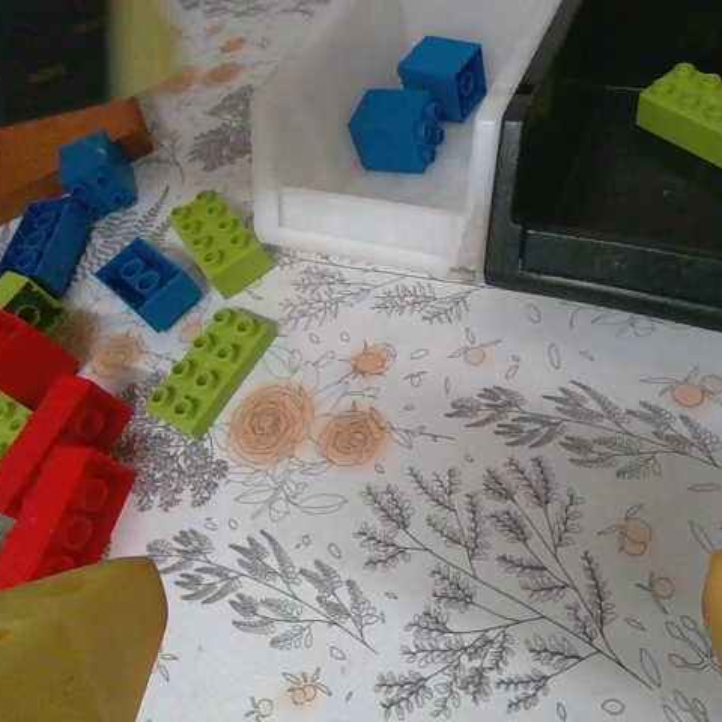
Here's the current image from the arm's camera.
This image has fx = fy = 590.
How far forward is the blue brick at (154, 286), measured from the fingertips along where the gripper points?
(a) 219 mm
(b) 151 mm
(c) 104 mm
(d) 72 mm
=> a
Going 120 mm along the direction the fingers point: short of the lime eight-stud brick at (709, 116) still?
(a) Yes
(b) No
=> a
Give me the side offset to the blue brick at (154, 286), measured from the fingertips.
(a) right: 139 mm
(b) left: 139 mm
=> b
What planar move lines the claw up with the lime eight-stud brick at (709, 116), no forward motion?
(a) left: 136 mm, down: 60 mm
(b) left: 136 mm, up: 60 mm
(c) right: 136 mm, up: 60 mm
(d) right: 136 mm, down: 60 mm
=> c
